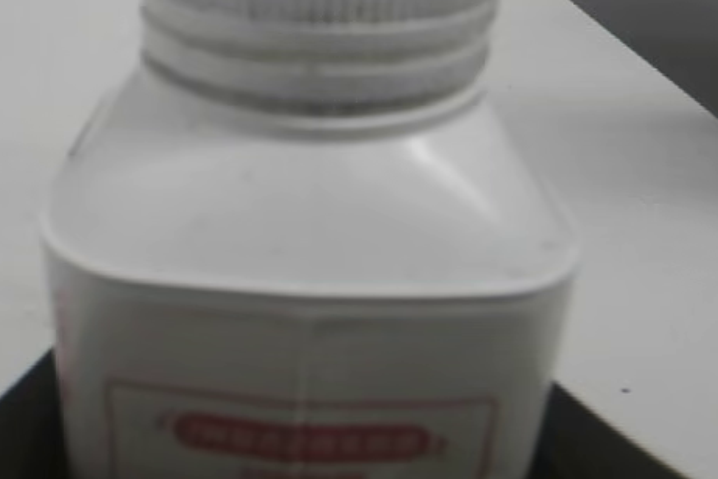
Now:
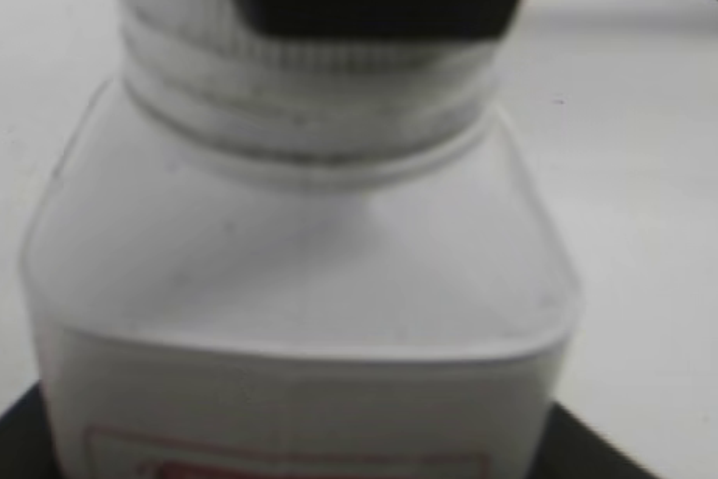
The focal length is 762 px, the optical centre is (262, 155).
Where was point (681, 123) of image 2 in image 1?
out of view
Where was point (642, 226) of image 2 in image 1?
out of view
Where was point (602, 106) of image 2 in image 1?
[693, 387]
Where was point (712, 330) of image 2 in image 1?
out of view
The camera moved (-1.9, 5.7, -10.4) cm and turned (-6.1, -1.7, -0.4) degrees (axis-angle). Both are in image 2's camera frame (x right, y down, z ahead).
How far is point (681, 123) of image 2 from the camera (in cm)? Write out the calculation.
Match in image 1: out of view, so can't triangulate
Depth by eye: about 29.1 cm
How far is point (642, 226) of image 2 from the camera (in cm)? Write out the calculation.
Match in image 1: out of view, so can't triangulate
Depth by eye: about 23.7 cm
